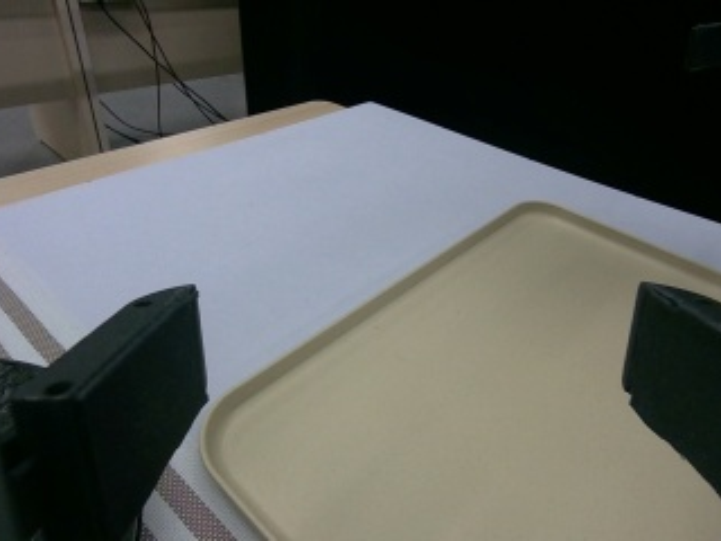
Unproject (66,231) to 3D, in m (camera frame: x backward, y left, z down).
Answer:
(-0.390, 0.230, -0.031)

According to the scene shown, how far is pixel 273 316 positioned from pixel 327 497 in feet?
0.45

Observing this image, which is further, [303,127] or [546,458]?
[303,127]

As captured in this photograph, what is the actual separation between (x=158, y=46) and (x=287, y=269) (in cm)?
105.2

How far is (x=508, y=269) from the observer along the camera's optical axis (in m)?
0.39

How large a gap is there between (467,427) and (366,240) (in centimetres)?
20.1

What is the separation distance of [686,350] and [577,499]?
192 millimetres

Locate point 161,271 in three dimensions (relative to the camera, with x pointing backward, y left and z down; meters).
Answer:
(-0.360, 0.145, 0.001)

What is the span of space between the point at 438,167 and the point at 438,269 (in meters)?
0.21

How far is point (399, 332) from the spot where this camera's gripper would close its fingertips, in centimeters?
21.4

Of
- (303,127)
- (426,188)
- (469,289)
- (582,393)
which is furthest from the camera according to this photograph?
(303,127)

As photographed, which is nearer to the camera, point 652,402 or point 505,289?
point 652,402

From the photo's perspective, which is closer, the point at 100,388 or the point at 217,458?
the point at 100,388

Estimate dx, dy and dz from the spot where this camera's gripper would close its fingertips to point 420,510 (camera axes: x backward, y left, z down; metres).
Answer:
(-0.111, -0.014, 0.103)

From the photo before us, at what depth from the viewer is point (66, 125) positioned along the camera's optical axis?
1101mm

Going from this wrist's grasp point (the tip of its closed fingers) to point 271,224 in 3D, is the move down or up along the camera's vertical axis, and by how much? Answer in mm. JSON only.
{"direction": "up", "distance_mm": 48}

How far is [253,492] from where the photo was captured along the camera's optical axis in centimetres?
22.5

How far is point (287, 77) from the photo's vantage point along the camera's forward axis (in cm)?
123.1

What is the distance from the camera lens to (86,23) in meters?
1.03

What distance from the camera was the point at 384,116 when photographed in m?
0.70

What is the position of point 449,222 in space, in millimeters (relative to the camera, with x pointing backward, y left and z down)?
(-463, -85, -46)

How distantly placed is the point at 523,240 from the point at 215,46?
1.15m

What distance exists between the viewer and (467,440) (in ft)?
0.85

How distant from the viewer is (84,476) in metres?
0.06

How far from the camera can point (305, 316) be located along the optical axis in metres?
0.34

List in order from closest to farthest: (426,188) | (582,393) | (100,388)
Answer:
(100,388)
(582,393)
(426,188)

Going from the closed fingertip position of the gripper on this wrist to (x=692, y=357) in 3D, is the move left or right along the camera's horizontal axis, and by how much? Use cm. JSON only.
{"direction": "right", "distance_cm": 4.1}
